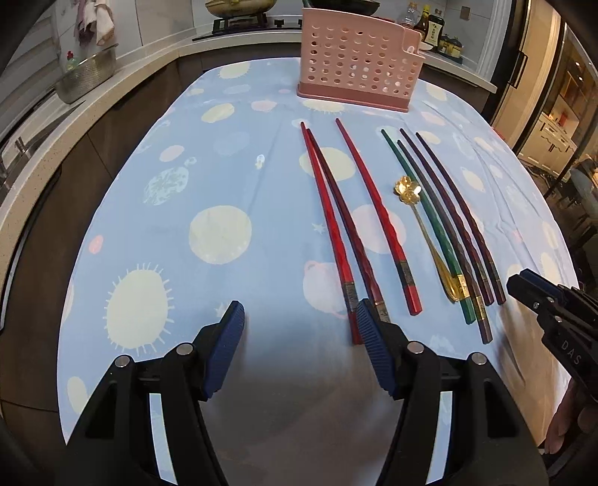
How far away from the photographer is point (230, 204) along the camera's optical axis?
17.9cm

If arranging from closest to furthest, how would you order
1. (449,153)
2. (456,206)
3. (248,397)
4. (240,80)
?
1. (248,397)
2. (456,206)
3. (449,153)
4. (240,80)

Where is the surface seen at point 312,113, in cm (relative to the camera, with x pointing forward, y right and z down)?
(26.6, 1.7, -16.9)

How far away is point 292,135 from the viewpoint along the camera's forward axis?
9.25 inches

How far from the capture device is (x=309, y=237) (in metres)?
0.166

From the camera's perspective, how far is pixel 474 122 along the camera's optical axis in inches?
13.62

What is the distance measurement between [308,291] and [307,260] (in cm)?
2.2

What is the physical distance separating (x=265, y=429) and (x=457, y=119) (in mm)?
536

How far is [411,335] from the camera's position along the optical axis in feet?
0.429

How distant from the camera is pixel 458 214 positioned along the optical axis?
0.186m

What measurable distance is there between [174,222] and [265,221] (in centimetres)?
7.6

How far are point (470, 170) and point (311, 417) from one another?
1.060ft

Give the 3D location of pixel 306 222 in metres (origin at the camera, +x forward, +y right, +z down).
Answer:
(0.173, 0.005, -0.015)

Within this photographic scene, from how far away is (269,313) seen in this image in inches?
5.36

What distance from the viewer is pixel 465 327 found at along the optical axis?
0.431ft

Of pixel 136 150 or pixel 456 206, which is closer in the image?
pixel 456 206

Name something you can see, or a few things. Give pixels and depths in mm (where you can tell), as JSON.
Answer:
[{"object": "kitchen counter", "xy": [68, 129]}, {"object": "metal colander", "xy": [87, 74]}, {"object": "pink perforated utensil holder", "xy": [355, 71], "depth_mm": 255}, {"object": "blue tablecloth", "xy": [186, 180], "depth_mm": 194}]

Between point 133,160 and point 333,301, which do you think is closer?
point 333,301
